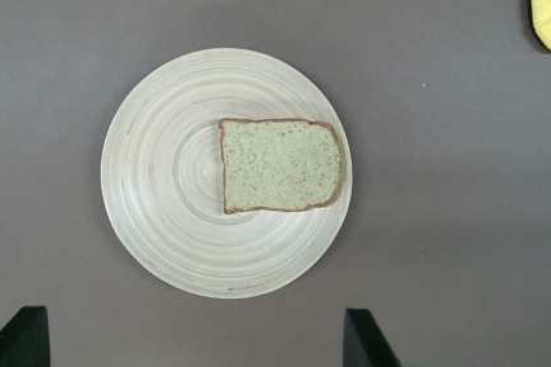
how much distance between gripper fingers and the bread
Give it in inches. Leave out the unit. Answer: 17.2
